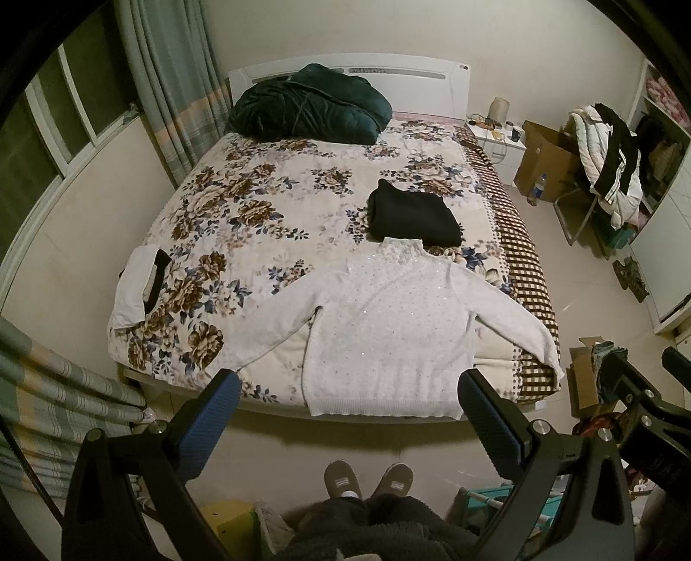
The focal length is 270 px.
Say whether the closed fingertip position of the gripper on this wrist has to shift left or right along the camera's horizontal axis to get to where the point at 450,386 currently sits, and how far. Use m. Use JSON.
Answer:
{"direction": "right", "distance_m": 0.274}

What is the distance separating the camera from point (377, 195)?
2.921 feet

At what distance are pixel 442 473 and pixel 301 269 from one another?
989mm

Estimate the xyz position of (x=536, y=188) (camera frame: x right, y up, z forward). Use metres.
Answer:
(1.485, 0.836, 1.575)

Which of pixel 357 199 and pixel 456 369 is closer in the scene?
pixel 456 369

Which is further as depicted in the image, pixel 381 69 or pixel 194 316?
pixel 381 69

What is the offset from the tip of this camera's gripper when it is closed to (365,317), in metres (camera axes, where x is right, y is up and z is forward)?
(0.049, -0.028, 0.605)

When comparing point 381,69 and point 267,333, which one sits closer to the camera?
point 267,333

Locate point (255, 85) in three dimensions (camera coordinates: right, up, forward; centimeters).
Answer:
(-63.5, 143.6, 131.0)

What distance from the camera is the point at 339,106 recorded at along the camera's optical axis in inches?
46.80

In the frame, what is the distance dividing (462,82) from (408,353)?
73.58 inches

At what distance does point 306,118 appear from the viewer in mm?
1167

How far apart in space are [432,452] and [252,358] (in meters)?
0.81

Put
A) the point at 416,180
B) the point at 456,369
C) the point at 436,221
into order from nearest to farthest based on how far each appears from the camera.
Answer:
1. the point at 456,369
2. the point at 436,221
3. the point at 416,180

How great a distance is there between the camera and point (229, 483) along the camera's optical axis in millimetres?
848

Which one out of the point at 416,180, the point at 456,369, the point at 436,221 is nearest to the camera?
the point at 456,369

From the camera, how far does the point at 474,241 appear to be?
0.86m

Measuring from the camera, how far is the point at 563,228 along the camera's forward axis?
1568 mm

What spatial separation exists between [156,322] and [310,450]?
77.3 cm

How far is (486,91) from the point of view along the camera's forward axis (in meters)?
1.32

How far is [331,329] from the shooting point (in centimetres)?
72.9

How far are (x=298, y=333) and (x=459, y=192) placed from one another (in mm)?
877

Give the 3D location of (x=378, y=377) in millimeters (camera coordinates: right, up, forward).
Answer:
(81, -217, 668)

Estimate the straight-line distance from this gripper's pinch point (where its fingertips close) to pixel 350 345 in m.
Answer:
0.59

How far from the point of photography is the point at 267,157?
1.19 m

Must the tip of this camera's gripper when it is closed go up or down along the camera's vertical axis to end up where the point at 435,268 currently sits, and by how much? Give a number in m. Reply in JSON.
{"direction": "up", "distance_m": 0.117}

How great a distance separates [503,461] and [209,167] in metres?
1.58
